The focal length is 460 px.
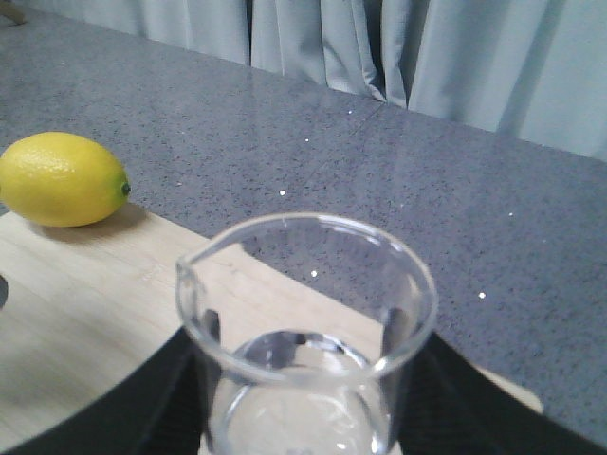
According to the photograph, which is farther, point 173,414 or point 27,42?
point 27,42

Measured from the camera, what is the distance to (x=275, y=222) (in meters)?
0.160

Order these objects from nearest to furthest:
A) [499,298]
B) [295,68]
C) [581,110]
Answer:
[499,298] < [581,110] < [295,68]

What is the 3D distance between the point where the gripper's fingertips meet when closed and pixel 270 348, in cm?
1.4

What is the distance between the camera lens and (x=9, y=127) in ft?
1.582

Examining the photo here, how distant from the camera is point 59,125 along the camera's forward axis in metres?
0.491

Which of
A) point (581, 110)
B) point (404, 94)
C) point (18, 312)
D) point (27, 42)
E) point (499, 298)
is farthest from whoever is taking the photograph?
point (27, 42)

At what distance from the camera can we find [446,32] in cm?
49.6

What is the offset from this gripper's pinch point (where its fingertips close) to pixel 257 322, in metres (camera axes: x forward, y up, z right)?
(0.011, 0.003, -0.014)

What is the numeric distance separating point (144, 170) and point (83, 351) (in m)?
0.212

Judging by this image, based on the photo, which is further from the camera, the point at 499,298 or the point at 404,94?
the point at 404,94

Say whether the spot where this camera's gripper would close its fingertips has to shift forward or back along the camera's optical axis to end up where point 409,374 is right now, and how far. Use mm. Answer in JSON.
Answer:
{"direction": "back", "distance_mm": 18}

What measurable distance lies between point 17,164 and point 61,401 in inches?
6.09

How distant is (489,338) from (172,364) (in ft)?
0.880

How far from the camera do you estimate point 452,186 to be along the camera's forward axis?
44.3 cm

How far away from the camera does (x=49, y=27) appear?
726 millimetres

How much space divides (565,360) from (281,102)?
402 millimetres

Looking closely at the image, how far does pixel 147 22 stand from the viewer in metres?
0.707

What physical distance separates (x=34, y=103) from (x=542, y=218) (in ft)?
1.770

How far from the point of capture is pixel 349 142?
49.8 cm

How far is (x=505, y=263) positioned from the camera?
1.193ft

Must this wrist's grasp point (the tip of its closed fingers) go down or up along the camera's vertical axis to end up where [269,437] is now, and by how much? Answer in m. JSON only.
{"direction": "down", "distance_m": 0.022}

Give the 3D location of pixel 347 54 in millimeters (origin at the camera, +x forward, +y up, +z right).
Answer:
(565, 198, 49)

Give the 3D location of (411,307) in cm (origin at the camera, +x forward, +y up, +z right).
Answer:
(11.9, -2.3, 2.7)

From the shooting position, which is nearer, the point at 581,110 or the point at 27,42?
the point at 581,110

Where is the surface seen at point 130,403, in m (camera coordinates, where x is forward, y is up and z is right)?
(0.074, -0.029, -0.028)

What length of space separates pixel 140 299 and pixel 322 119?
31.8 centimetres
